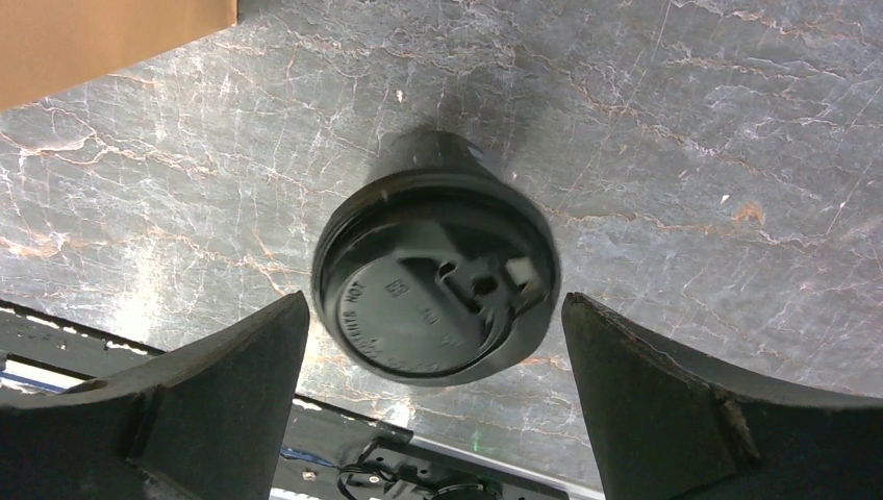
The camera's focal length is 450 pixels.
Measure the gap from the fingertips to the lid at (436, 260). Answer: 15 mm
